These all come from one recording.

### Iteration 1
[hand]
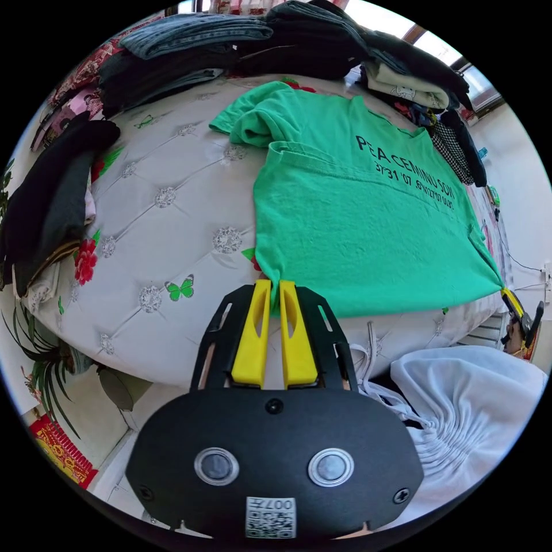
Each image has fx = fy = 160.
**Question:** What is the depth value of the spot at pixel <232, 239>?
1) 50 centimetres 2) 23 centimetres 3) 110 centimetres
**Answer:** 2

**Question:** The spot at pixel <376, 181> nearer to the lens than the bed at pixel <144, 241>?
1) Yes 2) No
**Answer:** 2

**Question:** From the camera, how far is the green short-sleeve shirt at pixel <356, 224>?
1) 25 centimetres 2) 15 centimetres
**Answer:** 1

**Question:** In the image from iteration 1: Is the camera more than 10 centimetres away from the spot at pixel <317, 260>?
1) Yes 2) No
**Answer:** 1


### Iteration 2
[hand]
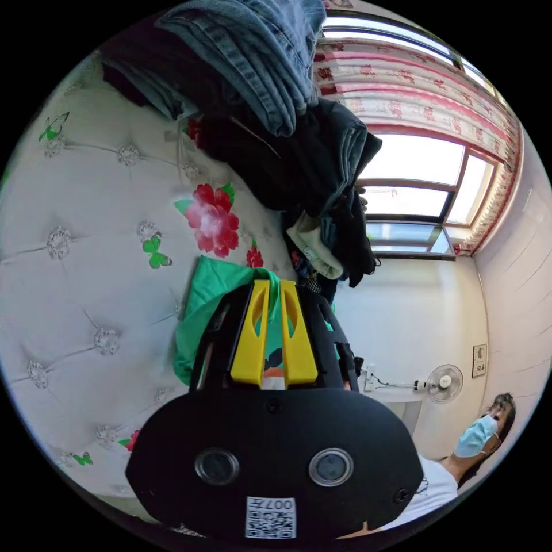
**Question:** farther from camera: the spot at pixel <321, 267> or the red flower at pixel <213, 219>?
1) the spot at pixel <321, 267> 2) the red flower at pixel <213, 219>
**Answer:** 1

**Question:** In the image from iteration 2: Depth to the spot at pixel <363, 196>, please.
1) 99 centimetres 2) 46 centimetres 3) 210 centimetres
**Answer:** 3

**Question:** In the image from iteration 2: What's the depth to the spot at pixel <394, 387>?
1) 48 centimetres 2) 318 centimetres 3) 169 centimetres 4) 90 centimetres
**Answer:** 3

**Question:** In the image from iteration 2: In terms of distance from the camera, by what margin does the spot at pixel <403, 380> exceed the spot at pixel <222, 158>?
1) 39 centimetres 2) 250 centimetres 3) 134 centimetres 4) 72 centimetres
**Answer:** 3

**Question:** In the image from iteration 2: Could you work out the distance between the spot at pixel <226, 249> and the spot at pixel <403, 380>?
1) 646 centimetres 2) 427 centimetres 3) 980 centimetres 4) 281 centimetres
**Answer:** 4

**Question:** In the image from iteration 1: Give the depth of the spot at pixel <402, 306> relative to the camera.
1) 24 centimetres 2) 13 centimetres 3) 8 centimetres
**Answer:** 1

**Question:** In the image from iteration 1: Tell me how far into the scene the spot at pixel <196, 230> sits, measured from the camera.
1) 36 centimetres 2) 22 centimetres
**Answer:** 2

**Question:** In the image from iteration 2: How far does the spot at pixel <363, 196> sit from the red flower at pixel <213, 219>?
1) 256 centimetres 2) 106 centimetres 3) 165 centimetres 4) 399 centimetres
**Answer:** 1

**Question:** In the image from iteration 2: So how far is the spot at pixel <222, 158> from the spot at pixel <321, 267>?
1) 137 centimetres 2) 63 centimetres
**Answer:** 2

